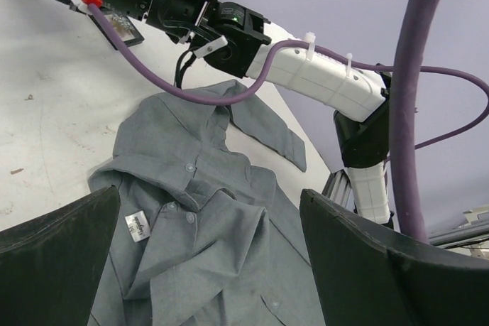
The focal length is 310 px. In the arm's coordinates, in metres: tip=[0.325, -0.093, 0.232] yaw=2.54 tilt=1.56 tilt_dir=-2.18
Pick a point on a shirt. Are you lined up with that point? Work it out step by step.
Shirt: at (209, 202)
Where the gripper would land if lowered vertically: (46, 287)
Offset right in the picture ≈ 0.118 m
Offset up in the picture ≈ 0.102 m
Picture right, in the arm's axes = (cos(yaw), sin(yaw)) = (cos(2.54), sin(2.54)) = (-0.824, 0.566)
Picture up, in the arm's axes = (-sin(yaw), cos(yaw)) = (-0.566, -0.824)
Move = offset right × picture right + offset up × picture up = 0.118 × (-0.824, 0.566) + 0.102 × (-0.566, -0.824) = (-0.155, -0.017) m
Target = tip + move = (0.325, -0.093) + (-0.155, -0.017) = (0.170, -0.110) m
Length of the move = √((-0.155)² + (-0.017)²) = 0.156 m
Lined up (within 0.02 m)? 0.156 ≥ 0.02, so no
